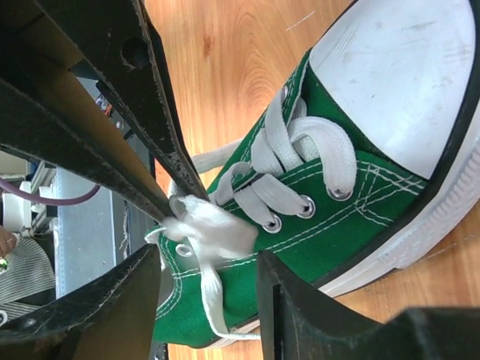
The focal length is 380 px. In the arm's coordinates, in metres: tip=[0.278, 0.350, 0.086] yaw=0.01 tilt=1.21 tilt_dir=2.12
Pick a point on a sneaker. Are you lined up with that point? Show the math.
Sneaker: at (361, 167)
Spot straight below the gripper: (219, 253)
Offset right in the picture ≈ 0.048 m
Offset up in the picture ≈ 0.031 m
Picture right, in the arm's axes = (cos(yaw), sin(yaw)) = (cos(0.01), sin(0.01)) = (1.000, 0.010)
Picture up, in the arm's axes = (-sin(yaw), cos(yaw)) = (-0.010, 1.000)
Move = offset right · picture right + offset up · picture up = 0.048 · (1.000, 0.010) + 0.031 · (-0.010, 1.000) = (0.048, 0.031) m
Goal = tip + move = (0.278, 0.350) + (0.048, 0.031) = (0.326, 0.381) m
Distance to move = √(0.048² + 0.031²) = 0.057 m
Lined up (within 0.02 m)? 0.057 ≥ 0.02, so no
